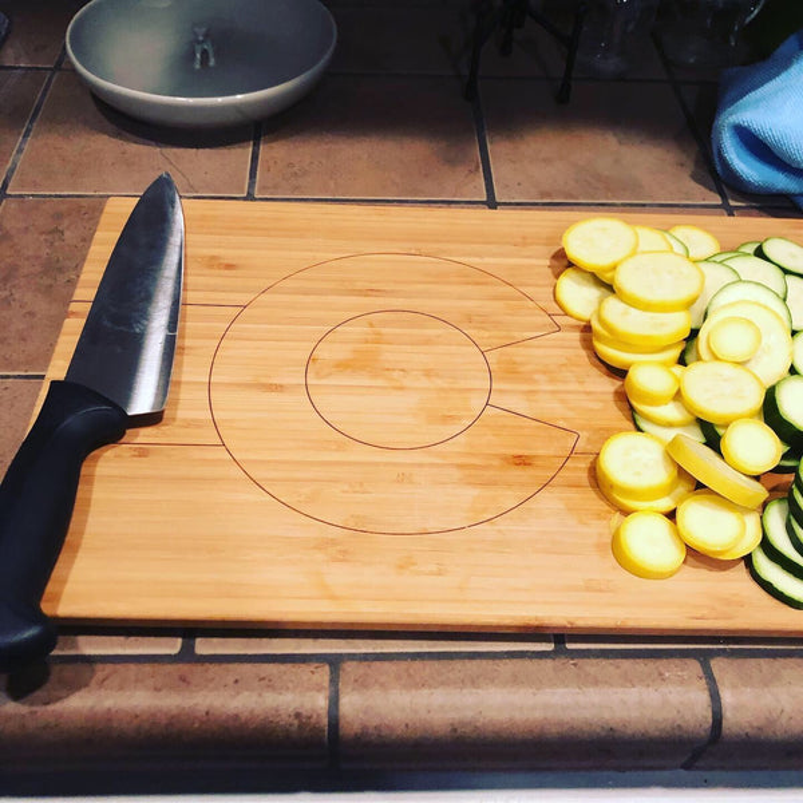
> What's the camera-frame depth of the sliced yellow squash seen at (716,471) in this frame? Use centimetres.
59.5 cm.
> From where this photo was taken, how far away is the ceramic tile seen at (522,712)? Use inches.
23.3 in.
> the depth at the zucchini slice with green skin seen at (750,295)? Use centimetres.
68.0 cm.
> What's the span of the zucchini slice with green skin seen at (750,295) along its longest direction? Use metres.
0.041 m.
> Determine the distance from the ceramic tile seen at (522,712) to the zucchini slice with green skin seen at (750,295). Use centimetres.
25.1 cm.
